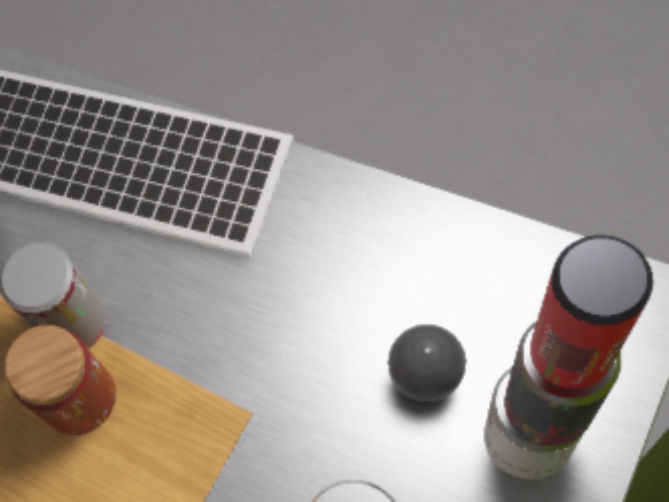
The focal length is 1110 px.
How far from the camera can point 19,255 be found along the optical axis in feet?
3.048

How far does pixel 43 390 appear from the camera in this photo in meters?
0.889

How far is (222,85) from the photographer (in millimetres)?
2189

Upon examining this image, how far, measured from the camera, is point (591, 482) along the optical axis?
37.37 inches

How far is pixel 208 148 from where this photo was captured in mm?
1079

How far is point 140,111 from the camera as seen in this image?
1.101 meters
